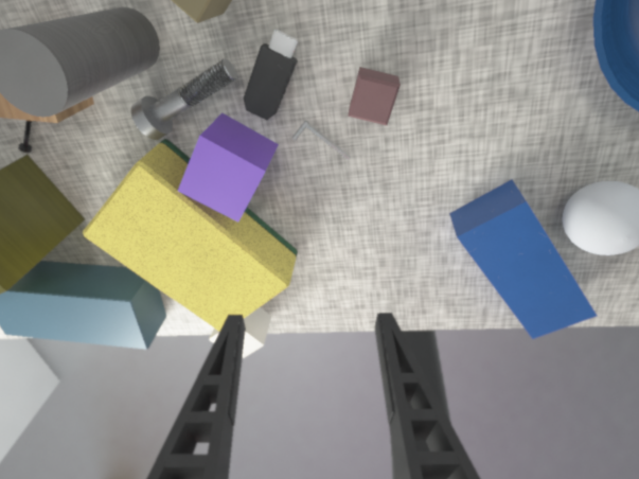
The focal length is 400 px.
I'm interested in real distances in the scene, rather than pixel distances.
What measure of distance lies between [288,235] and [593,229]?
17.4 cm

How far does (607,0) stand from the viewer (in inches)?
6.58

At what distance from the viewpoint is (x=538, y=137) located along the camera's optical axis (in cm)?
22.0

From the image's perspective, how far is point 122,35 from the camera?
0.592 feet

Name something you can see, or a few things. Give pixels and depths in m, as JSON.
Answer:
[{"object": "cube", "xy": [227, 166], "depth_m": 0.208}, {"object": "cylinder", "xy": [69, 58], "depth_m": 0.147}, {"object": "hex key", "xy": [321, 137], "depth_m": 0.229}, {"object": "plug", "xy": [270, 75], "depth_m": 0.206}, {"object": "bolt", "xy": [180, 100], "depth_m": 0.210}, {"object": "block", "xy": [373, 95], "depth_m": 0.196}]

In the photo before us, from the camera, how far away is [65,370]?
5.382ft

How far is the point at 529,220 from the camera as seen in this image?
220 mm

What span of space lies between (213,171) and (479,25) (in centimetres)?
14.9

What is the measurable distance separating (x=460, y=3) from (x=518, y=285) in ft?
0.519

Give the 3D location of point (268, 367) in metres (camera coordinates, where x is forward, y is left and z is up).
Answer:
(1.479, 0.189, -0.470)

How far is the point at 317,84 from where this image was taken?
0.215 meters

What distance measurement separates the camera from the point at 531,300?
0.251 m

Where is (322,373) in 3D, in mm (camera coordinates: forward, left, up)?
(1465, -10, -487)

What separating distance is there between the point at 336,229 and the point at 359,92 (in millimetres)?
97

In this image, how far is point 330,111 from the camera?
0.732 feet
